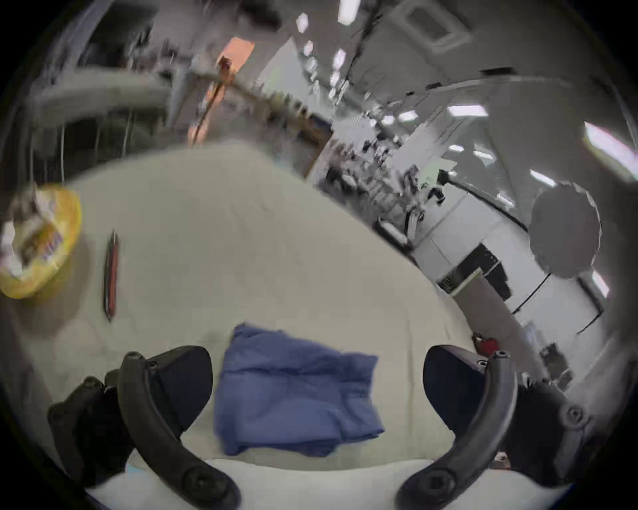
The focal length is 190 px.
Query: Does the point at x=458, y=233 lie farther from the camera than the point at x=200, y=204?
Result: Yep
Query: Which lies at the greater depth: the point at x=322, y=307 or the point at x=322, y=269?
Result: point at x=322, y=269
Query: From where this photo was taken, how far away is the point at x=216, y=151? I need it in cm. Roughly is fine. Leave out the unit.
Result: 64
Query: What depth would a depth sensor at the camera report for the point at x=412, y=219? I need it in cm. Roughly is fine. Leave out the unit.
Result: 261
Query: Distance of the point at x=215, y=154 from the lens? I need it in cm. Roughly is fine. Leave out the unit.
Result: 61
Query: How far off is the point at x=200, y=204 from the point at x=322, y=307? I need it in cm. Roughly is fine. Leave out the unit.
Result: 37
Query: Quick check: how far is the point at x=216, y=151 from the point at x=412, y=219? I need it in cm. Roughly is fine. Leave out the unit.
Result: 270
